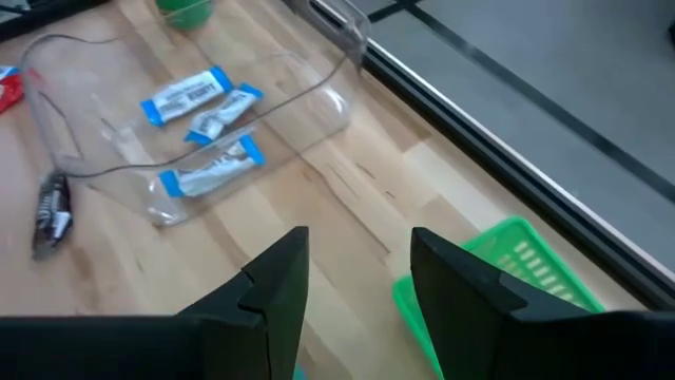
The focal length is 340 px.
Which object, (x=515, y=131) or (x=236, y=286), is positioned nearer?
(x=236, y=286)

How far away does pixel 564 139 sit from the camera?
4.336 feet

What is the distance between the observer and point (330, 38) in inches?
16.64

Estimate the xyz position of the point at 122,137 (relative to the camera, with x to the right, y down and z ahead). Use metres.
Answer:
(-0.224, -0.053, 0.357)

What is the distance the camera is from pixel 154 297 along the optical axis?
0.28 meters

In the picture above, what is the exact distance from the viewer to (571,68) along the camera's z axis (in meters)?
1.51

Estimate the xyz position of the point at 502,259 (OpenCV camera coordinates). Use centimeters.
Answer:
(13.1, 5.6, 26.8)

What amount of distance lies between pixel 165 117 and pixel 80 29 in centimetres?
23.0

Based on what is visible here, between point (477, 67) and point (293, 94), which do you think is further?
point (477, 67)

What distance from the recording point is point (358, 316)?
26.6cm

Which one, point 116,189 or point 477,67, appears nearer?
point 116,189

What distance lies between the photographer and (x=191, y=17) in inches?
16.81

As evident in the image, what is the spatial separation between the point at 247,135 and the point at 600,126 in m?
1.54

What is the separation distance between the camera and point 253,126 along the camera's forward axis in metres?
0.36

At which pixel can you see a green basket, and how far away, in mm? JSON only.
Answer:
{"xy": [516, 263], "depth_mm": 257}

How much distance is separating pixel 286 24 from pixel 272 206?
26.1 cm

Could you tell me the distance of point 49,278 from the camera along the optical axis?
285mm

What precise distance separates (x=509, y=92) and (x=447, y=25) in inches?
19.28
